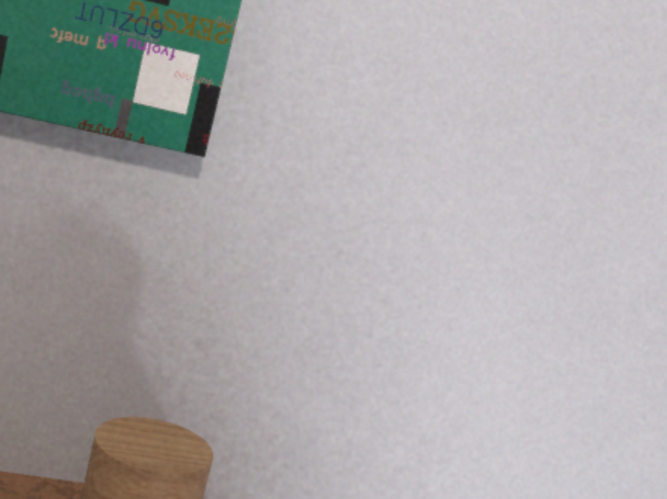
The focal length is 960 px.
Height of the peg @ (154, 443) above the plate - 36 millimeters
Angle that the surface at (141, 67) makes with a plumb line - 90 degrees
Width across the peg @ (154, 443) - 28 millimeters
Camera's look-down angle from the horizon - 70 degrees
